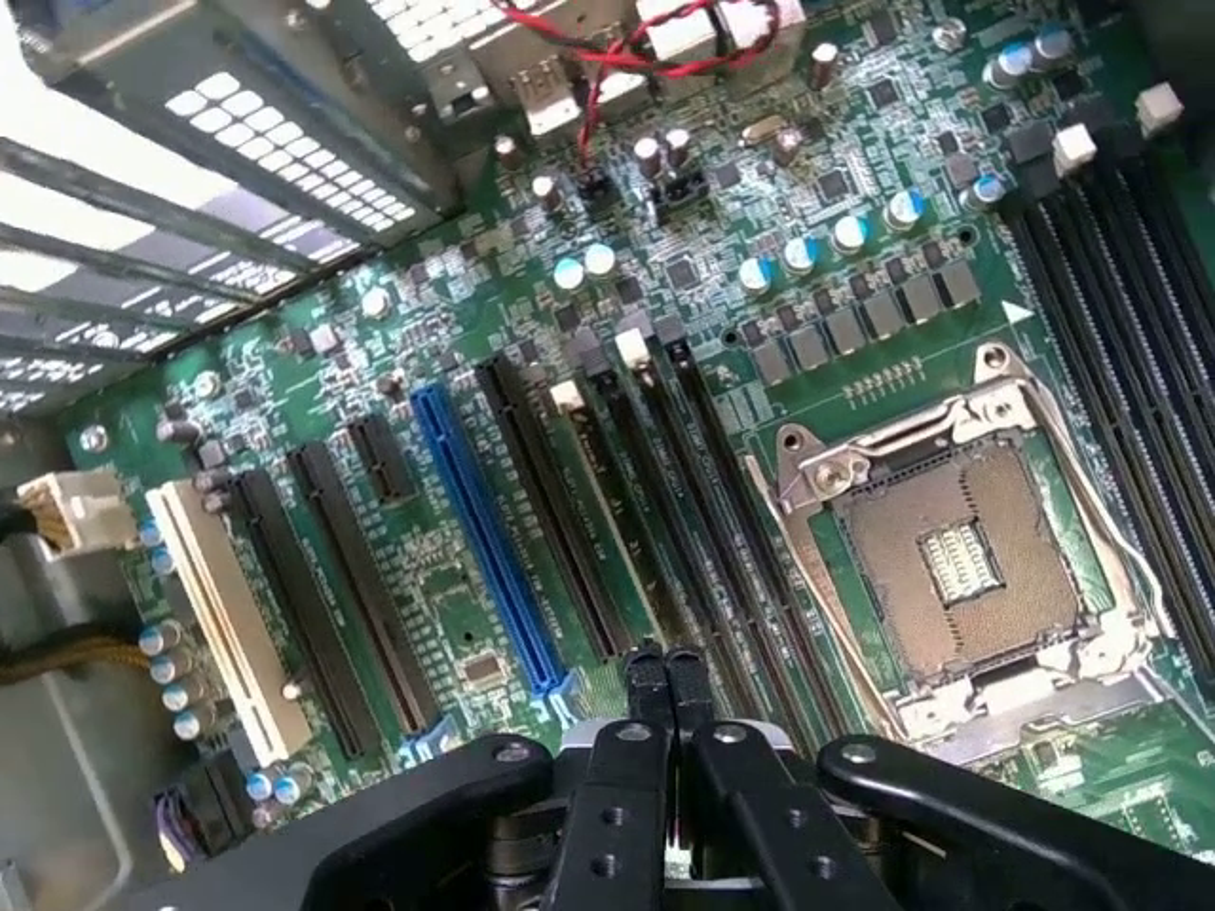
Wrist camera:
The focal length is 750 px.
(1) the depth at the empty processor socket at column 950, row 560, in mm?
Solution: 199
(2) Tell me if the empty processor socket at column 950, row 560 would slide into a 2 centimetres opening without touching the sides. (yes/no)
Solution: No
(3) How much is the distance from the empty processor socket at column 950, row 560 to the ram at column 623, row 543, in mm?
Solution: 88
